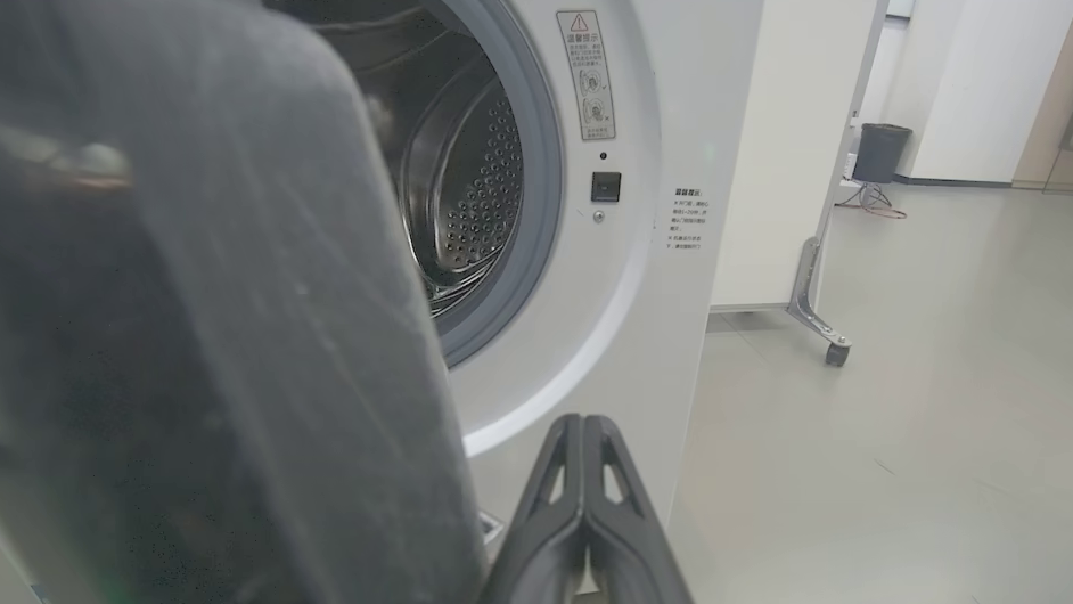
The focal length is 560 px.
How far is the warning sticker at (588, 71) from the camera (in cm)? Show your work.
Actual size ≈ 8.5 cm
Edge pixels: (576, 11), (603, 140)
Size in the image = √((603 − 576)² + (140 − 11)²) = 132 px
Depth = focal length × actual size ÷ size in the image = 560 × 8.5 ÷ 132 = 36.1 cm
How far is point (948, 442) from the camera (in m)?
0.997
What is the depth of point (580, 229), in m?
0.453
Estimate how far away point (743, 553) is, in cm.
74.9
